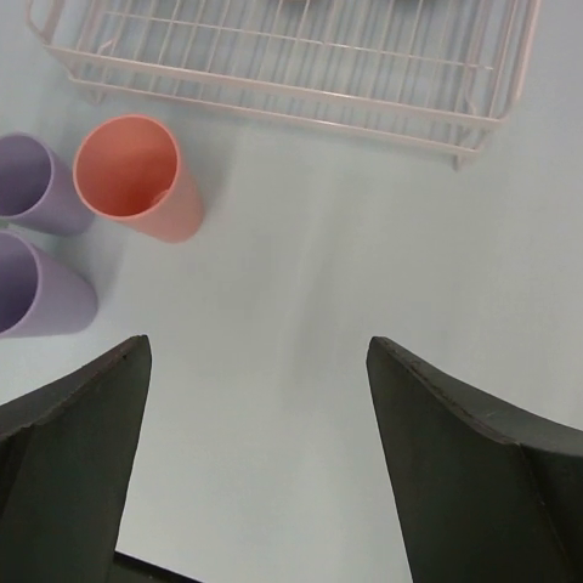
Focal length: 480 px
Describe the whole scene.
Several plastic-looking cups sit on a pale, smooth surface, near a light-coloured wire rack that is partly cut off at the top. The dark jaws of a gripper reach in from the lower left and lower right, with nothing held between them.
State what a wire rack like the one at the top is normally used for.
It is normally used to hold items such as dishes while they drain or dry.
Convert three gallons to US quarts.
12 quarts
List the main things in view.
Three cups, a wire rack, gripper jaws
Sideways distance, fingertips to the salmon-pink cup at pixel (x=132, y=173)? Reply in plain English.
The lateral offset of the salmon-pink cup at pixel (x=132, y=173) from the gripper fingertips is 116 mm to the left.
